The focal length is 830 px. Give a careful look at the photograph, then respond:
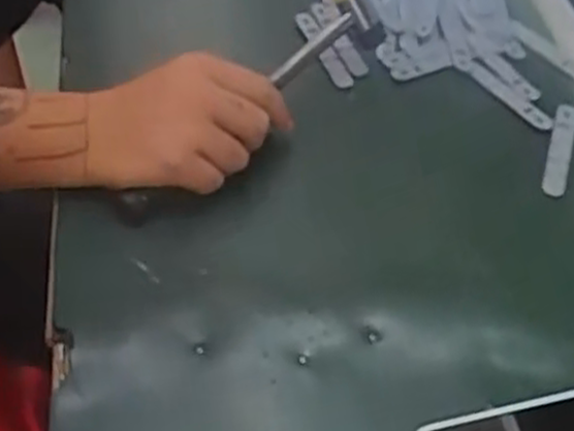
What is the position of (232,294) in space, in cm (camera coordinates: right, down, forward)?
(-3.3, 4.8, 50.9)

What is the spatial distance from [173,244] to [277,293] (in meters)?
0.073

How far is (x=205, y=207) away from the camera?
21.32 inches

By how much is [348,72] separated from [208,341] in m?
0.250

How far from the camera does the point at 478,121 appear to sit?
61.4 cm

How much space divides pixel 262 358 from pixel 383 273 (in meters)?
0.102

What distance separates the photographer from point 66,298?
1.625ft

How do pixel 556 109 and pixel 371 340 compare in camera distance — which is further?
pixel 556 109

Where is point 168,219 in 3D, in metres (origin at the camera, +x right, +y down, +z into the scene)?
(-0.075, 0.003, 0.528)

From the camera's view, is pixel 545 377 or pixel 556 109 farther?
pixel 556 109

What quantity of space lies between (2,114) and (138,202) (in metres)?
0.097

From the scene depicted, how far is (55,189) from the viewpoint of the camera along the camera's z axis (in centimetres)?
53.4

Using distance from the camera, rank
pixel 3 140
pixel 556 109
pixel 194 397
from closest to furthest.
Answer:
pixel 194 397 → pixel 3 140 → pixel 556 109

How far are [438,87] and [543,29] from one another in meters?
0.118

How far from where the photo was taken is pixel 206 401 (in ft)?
1.480

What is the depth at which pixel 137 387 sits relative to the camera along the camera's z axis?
1.472 feet

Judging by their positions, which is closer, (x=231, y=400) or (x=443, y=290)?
(x=231, y=400)

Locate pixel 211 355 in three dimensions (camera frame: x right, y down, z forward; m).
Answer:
(-0.044, 0.081, 0.478)

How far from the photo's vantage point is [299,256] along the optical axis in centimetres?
52.4

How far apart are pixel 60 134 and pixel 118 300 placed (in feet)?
0.368

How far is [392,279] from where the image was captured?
20.53 inches

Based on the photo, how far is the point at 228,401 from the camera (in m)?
0.453

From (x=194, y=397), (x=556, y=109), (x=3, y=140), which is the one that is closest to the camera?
(x=194, y=397)
